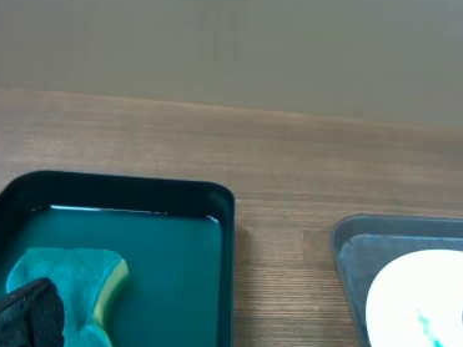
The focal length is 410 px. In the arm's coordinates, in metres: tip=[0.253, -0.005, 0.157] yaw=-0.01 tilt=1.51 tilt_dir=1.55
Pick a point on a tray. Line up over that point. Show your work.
Tray: pixel (372, 239)
Where the gripper would land: below the picture
Error right in the picture ~ 0.127 m
Error up in the picture ~ 0.229 m
Picture right, in the arm's axes = (cos(yaw), sin(yaw)) = (cos(-0.01), sin(-0.01)) = (1.000, -0.010)
Picture up, in the arm's axes = (-sin(yaw), cos(yaw)) = (0.010, 1.000)
Move = error right * picture right + error up * picture up = 0.127 * (1.000, -0.010) + 0.229 * (0.010, 1.000) = (0.129, 0.228) m
New position = tip + move = (0.253, -0.005) + (0.129, 0.228) = (0.382, 0.223) m
Distance to move = sqrt(0.129**2 + 0.228**2) = 0.262 m
Lined up to begin with (within 0.02 m)? 0.262 >= 0.02, so no
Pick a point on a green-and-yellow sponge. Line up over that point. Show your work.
Green-and-yellow sponge: pixel (86, 272)
Where the gripper would land: below the picture
Error right in the picture ~ -0.100 m
Error up in the picture ~ 0.129 m
Picture right, in the arm's axes = (cos(yaw), sin(yaw)) = (cos(-0.01), sin(-0.01)) = (1.000, -0.010)
Picture up, in the arm's axes = (-sin(yaw), cos(yaw)) = (0.010, 1.000)
Move = error right * picture right + error up * picture up = -0.100 * (1.000, -0.010) + 0.129 * (0.010, 1.000) = (-0.099, 0.130) m
New position = tip + move = (0.253, -0.005) + (-0.099, 0.130) = (0.154, 0.125) m
Distance to move = sqrt((-0.099)**2 + 0.130**2) = 0.163 m
Lined up to begin with (within 0.02 m)? 0.163 >= 0.02, so no
